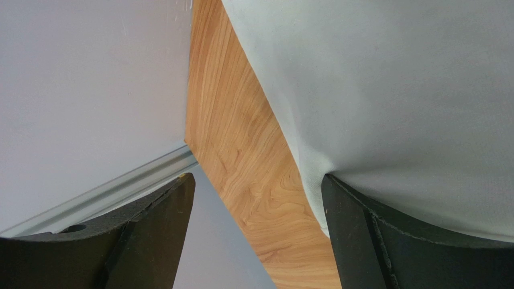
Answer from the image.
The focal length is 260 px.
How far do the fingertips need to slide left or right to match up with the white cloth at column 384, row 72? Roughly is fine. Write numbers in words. Right five centimetres
